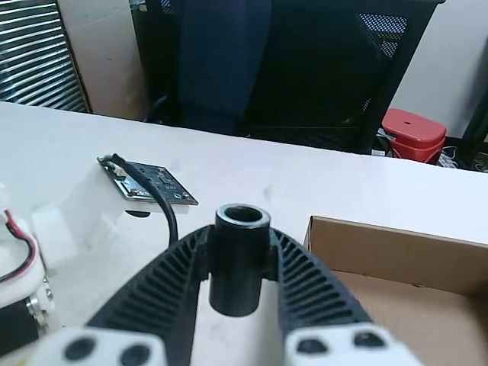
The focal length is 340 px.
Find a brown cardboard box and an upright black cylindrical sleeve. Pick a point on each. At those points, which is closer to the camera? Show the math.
Brown cardboard box: pixel (396, 248), depth ≈ 26.1 cm
Upright black cylindrical sleeve: pixel (241, 266), depth ≈ 12.6 cm
Depths: 12.6 < 26.1
Closer: upright black cylindrical sleeve
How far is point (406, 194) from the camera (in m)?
0.43
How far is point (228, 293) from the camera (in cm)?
13.1
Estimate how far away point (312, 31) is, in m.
0.59
